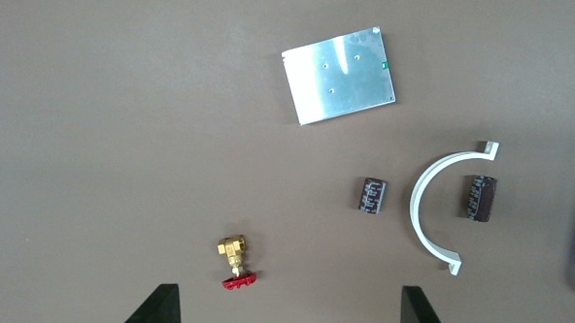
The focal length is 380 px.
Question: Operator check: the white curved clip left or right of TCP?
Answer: right

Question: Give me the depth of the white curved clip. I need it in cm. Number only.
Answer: 54.2

